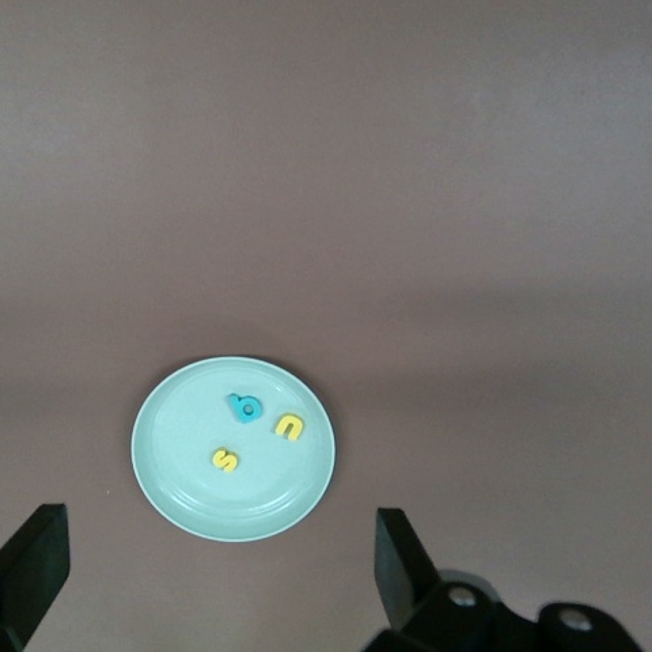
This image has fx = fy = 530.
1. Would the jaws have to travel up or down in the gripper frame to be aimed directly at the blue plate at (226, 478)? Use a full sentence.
In the tool frame, the vertical direction toward the blue plate at (226, 478) is down.
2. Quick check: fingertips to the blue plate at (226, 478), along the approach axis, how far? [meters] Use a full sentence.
The blue plate at (226, 478) lies ahead of the gripper tips, along the gripper axis, by 0.364 meters.
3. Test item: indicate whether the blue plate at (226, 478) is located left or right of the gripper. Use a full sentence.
With the gripper as reference, the blue plate at (226, 478) sits to the left.
